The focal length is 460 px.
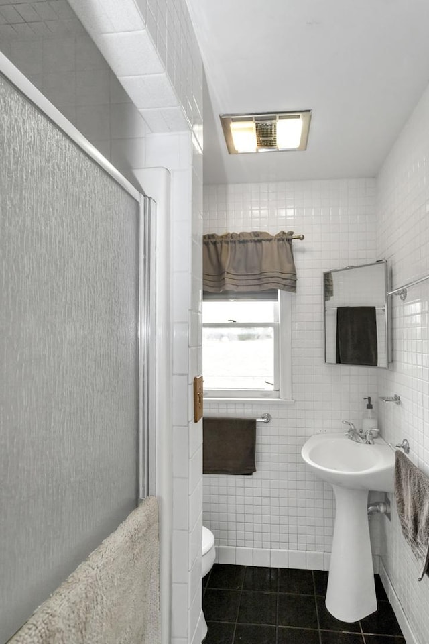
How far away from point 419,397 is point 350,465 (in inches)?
34.7

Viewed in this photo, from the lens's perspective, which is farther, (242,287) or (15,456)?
(242,287)

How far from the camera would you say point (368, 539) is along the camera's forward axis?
2570 millimetres

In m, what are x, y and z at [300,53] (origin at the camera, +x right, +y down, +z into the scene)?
(0.32, -1.01, 1.74)

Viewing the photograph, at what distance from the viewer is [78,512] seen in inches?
35.7

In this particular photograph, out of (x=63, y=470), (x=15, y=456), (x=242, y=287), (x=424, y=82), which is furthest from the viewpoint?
(x=242, y=287)

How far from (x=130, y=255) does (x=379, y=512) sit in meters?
2.45

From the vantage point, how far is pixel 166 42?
1.24 meters

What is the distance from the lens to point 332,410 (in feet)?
9.96

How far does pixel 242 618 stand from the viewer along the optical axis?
7.95 ft

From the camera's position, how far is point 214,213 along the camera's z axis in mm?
3197

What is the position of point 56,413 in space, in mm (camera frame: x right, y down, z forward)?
(-282, 163, 827)

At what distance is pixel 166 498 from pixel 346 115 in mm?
1895

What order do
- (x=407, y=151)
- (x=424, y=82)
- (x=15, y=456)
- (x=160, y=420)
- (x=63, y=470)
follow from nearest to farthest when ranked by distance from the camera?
(x=15, y=456), (x=63, y=470), (x=160, y=420), (x=424, y=82), (x=407, y=151)

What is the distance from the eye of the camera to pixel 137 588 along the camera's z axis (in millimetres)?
1033

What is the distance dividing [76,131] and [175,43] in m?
0.64

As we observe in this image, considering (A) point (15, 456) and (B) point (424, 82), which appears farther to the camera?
(B) point (424, 82)

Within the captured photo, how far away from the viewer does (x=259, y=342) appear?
3.19 m

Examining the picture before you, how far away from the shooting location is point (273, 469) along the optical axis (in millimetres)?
3070

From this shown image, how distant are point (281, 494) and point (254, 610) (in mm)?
740

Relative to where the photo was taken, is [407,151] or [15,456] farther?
[407,151]

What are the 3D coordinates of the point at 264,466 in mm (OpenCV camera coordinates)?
(332, 961, 3080)

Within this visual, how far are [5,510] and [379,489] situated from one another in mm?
2196
